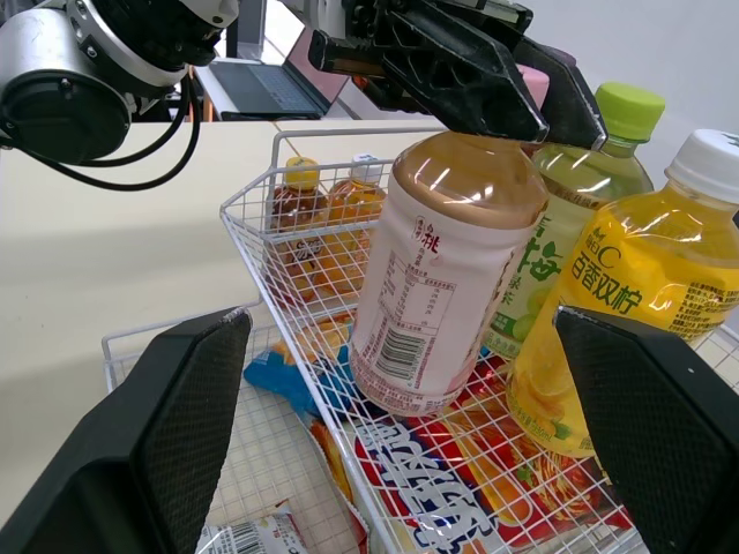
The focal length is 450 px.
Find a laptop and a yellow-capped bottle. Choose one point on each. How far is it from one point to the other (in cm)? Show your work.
Laptop: at (296, 91), depth: about 107.5 cm
Yellow-capped bottle: at (655, 259), depth: about 17.0 cm
Gap in the image plane: about 53.4 cm
Depth gap = 107.5 - 17.0 = 90.5 cm
Straight-line distance = sqrt(gap in the image plane^2 + depth gap^2) = sqrt(53.4^2 + 90.5^2) = 105.1 cm
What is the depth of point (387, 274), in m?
0.190
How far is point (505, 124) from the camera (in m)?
0.115
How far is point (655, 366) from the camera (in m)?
0.069
